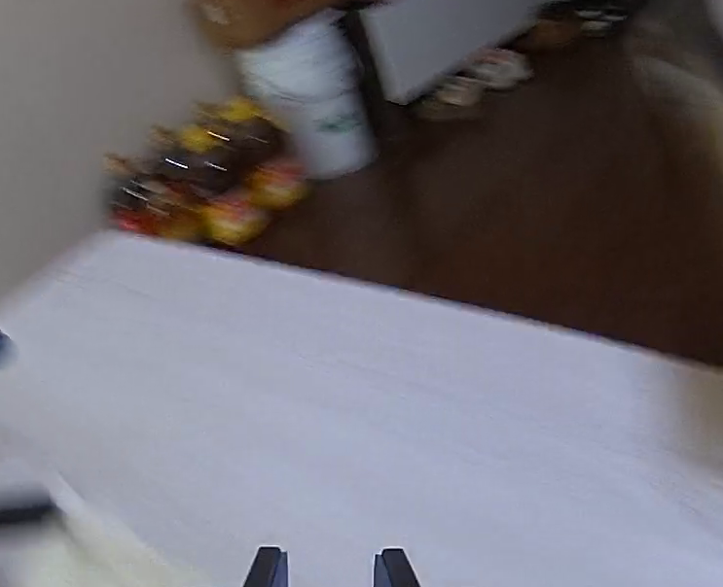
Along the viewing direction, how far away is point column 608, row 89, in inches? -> About 86.6 inches
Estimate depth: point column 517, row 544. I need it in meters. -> About 0.208 meters
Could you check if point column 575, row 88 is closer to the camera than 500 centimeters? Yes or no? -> Yes
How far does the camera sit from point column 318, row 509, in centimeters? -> About 24.3 centimeters
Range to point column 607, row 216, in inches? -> About 62.5 inches
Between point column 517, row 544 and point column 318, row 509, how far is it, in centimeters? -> About 7.2 centimeters
